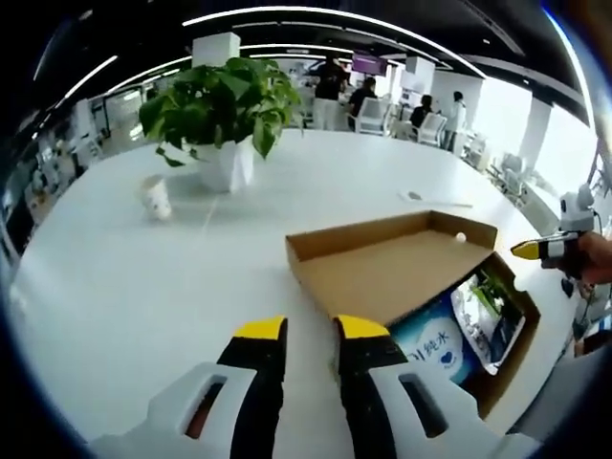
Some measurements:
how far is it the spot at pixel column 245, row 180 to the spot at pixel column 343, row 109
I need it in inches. 102.6
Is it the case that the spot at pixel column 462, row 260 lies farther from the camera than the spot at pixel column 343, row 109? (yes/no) no
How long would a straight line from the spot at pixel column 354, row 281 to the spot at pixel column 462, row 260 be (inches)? 6.4
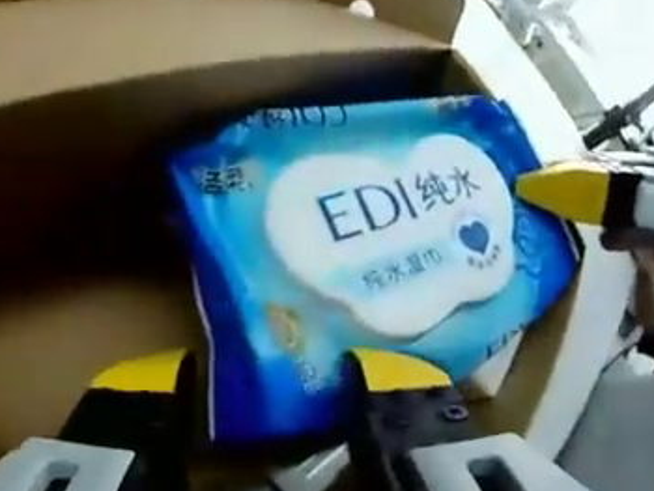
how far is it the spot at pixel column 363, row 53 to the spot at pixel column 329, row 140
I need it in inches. 1.8
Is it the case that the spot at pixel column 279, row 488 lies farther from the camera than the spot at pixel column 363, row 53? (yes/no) no
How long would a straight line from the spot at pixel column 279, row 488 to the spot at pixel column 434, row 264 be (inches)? 3.9
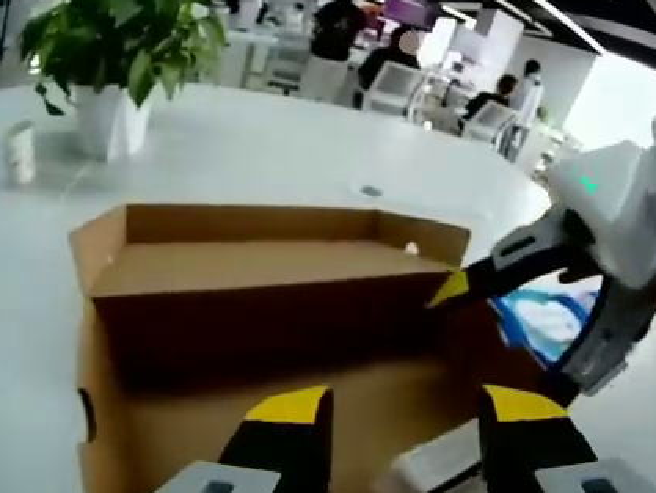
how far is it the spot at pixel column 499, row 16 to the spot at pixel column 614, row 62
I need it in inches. 89.2
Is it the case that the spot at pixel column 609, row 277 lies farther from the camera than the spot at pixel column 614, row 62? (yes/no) no
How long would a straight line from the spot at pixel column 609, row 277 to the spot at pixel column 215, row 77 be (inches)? 23.4
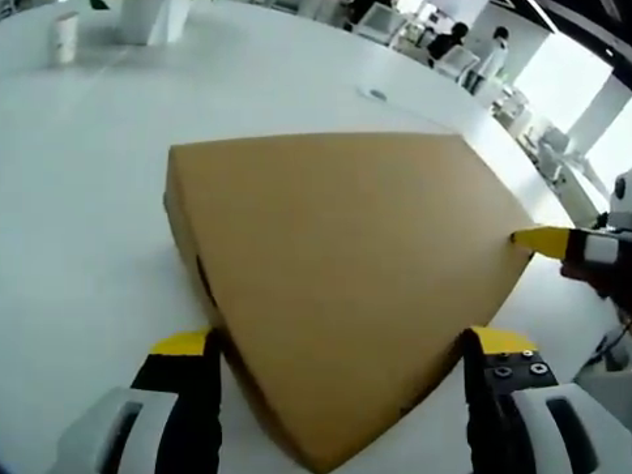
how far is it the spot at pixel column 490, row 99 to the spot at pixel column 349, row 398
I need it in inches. 185.7
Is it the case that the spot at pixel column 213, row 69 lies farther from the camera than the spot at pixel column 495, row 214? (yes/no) yes
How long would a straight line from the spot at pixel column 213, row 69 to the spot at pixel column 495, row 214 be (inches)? 16.6
